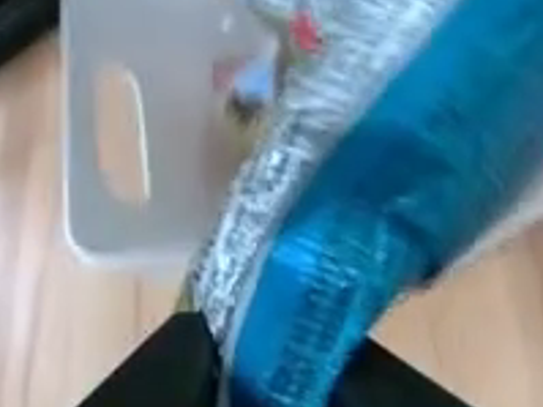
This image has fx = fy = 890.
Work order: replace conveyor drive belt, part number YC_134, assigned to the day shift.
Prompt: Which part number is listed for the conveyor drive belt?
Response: The listed part number is YC_134.

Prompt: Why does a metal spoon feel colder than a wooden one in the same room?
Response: Metal conducts heat away from your hand faster than wood does.

Prompt: is the point at (470,1) nearer to camera compared to the spot at (39,127)
Response: Yes

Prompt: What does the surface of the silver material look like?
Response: It looks shiny and crinkled, like wrinkled foil.

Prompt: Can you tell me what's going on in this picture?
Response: A blurry close-up shows shiny blue and silver packaging at the dark gripper fingers, with a pale plastic bin on a light wood-look surface behind it.

Prompt: Estimate the extra distance from the camera to the spot at (162,148) compared with the spot at (386,219). (Unit: cm)
Response: 19.4 cm

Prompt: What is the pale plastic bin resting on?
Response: The bin is resting on a light wood-look surface.

